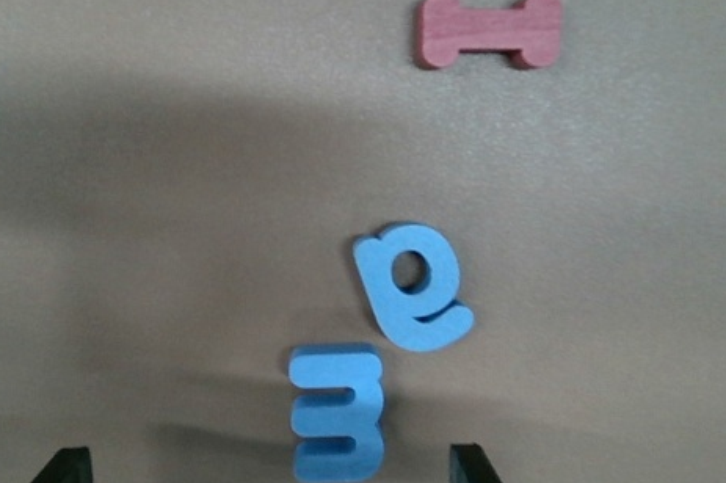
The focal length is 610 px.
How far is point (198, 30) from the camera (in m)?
0.146
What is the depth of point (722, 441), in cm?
16.7
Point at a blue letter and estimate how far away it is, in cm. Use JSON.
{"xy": [422, 319], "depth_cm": 15.6}
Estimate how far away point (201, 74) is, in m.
0.148
